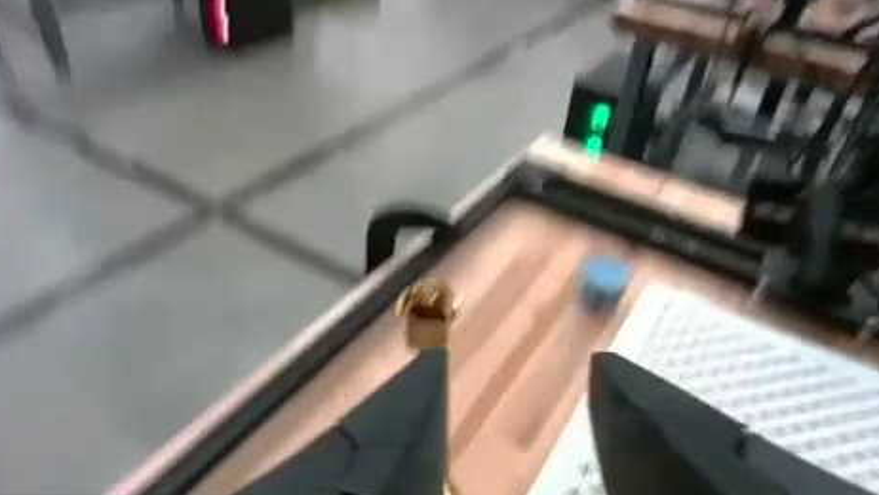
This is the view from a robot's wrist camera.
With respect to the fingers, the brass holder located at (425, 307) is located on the left.
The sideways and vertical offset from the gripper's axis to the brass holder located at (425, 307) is 3.6 centimeters to the left and 7.2 centimeters down.
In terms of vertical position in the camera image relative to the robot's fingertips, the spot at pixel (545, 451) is further down.
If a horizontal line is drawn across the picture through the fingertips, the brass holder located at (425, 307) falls above it.
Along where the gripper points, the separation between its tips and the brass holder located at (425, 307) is 21.7 centimeters.
